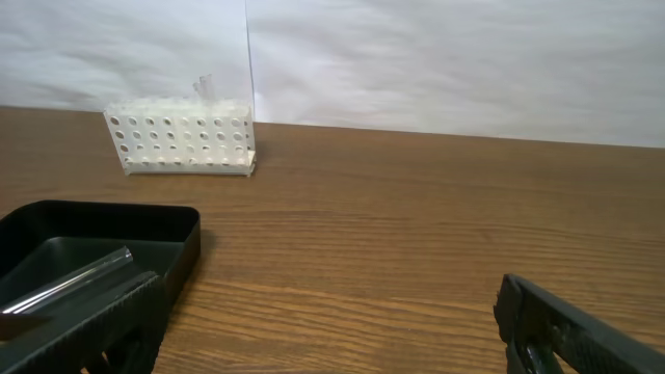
1. How wide should I open the fingers to get around the rack @ (183,139) (metres)?
About 0.103 m.
2. For the tube @ (68,281) and the rack @ (183,139), whose distance to the camera is larger?
I'd go with the rack.
3. Give the true size of the rack @ (183,139) along its longest axis. I need it in metres.
Somewhere around 0.193 m.
